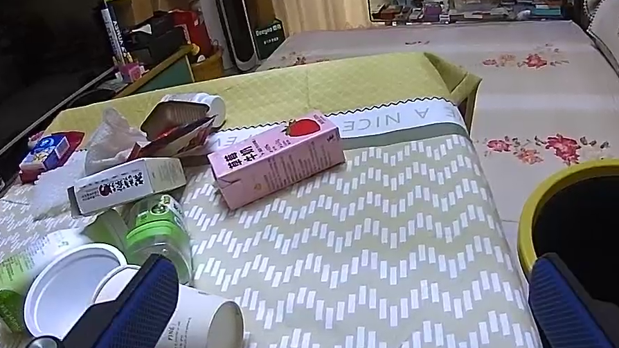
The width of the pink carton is 5.7 centimetres.
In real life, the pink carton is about 12.1 centimetres long.
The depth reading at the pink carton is 37.7 centimetres.
